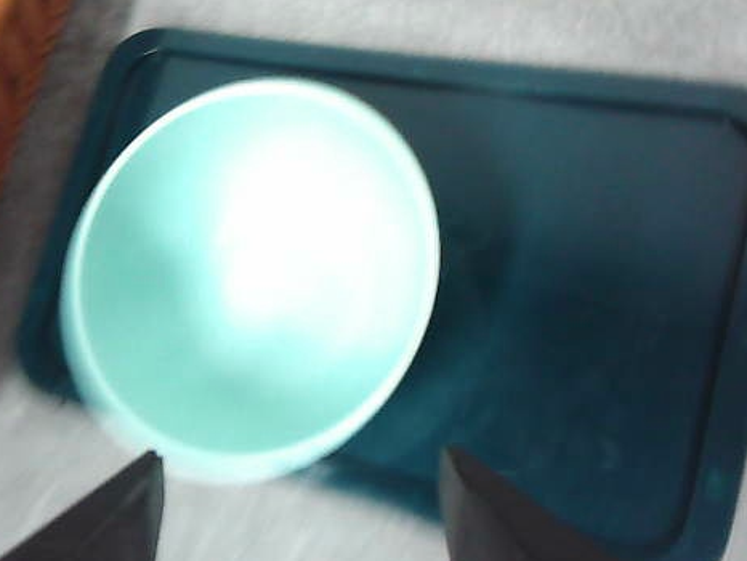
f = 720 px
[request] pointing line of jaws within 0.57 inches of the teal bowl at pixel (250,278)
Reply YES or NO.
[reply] NO
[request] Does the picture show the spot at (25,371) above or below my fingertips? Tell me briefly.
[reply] The spot at (25,371) appears above the fingertips in the picture.
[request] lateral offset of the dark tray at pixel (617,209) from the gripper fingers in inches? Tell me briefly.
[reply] Best guess: 4.2 inches to the right.
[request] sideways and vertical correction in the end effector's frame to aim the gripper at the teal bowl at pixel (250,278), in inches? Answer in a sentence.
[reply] It's 0.7 inches to the left and 0.8 inches down in the gripper's frame.
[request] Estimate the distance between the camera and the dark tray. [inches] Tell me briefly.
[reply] Depth: 9.6 inches.
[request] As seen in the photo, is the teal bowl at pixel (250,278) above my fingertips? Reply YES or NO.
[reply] YES.
